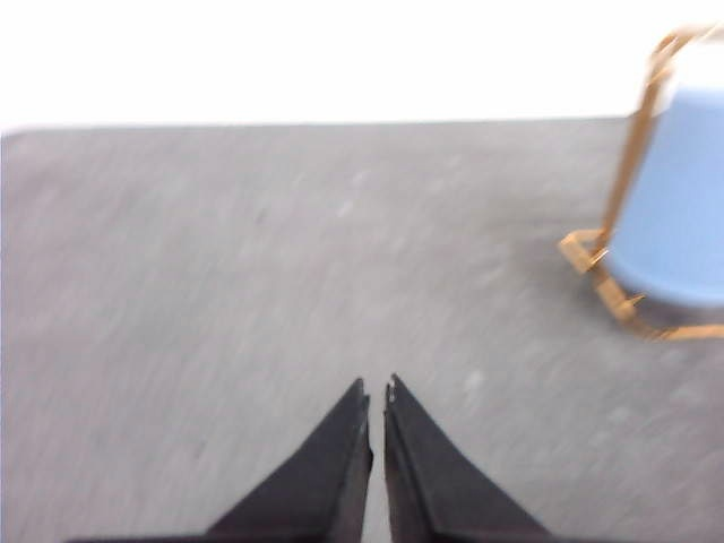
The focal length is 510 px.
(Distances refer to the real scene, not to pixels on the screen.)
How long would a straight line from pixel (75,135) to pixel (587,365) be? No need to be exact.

63 centimeters or so.

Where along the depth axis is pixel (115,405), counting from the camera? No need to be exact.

28 centimeters from the camera.

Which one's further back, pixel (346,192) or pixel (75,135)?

pixel (75,135)

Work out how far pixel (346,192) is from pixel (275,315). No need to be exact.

About 20 centimeters, straight-line.

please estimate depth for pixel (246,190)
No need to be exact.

Pixel (246,190) sits about 50 centimeters away.

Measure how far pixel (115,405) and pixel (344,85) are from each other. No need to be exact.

Looks like 51 centimeters.

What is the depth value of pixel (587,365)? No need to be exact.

It's 31 centimeters away.

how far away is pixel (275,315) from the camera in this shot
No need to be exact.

The depth is 34 centimeters.

